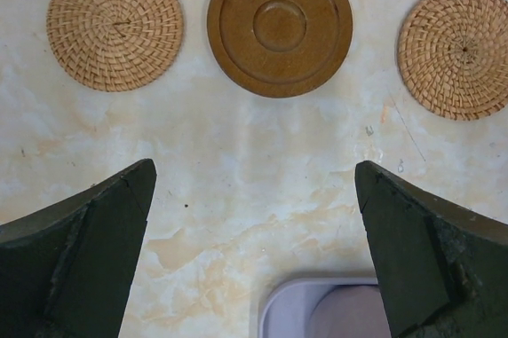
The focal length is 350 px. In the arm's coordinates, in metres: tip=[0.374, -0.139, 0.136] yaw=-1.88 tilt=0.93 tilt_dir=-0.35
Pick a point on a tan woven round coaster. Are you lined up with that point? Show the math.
Tan woven round coaster: pixel (463, 54)
Where the gripper would land if lowered vertically: (249, 159)
Gap right in the image ≈ 0.169 m
Gap up in the image ≈ 0.081 m
Image right, in the arm's axes = (cos(yaw), sin(yaw)) = (cos(-1.88), sin(-1.88)) = (-0.304, -0.953)
Image up, in the arm's axes = (-sin(yaw), cos(yaw)) = (0.953, -0.304)
Move = gap right × image right + gap up × image up = 0.169 × (-0.304, -0.953) + 0.081 × (0.953, -0.304) = (0.026, -0.186) m
New position = tip + move = (0.374, -0.139) + (0.026, -0.186) = (0.400, -0.325) m
Length of the move = √(0.026² + (-0.186)²) = 0.188 m
Lined up (within 0.02 m)? 0.188 ≥ 0.02, so no
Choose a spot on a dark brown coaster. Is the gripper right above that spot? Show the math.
Dark brown coaster: pixel (281, 23)
Where the gripper would land if lowered vertically: (249, 159)
Gap right in the image ≈ 0.025 m
Gap up in the image ≈ 0.102 m
Image right, in the arm's axes = (cos(yaw), sin(yaw)) = (cos(-1.88), sin(-1.88)) = (-0.304, -0.953)
Image up, in the arm's axes = (-sin(yaw), cos(yaw)) = (0.953, -0.304)
Move = gap right × image right + gap up × image up = 0.025 × (-0.304, -0.953) + 0.102 × (0.953, -0.304) = (0.090, -0.055) m
New position = tip + move = (0.374, -0.139) + (0.090, -0.055) = (0.464, -0.194) m
Length of the move = √(0.090² + (-0.055)²) = 0.105 m
Lined up (within 0.02 m)? 0.105 ≥ 0.02, so no
